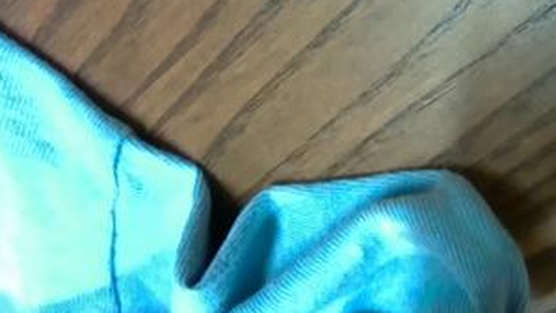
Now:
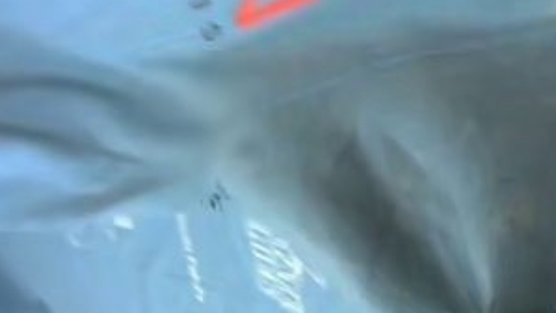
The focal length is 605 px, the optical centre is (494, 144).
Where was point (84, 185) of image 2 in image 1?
out of view
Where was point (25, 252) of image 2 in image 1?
out of view
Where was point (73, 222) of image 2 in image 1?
out of view
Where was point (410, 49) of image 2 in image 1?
out of view
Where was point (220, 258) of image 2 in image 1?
out of view
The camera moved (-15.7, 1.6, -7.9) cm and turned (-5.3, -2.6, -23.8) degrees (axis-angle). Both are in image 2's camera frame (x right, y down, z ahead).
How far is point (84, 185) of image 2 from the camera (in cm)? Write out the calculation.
In image 1: out of view, so can't triangulate
Depth ~ 38.4 cm
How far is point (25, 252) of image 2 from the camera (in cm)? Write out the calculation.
In image 1: out of view, so can't triangulate
Depth ~ 47.5 cm
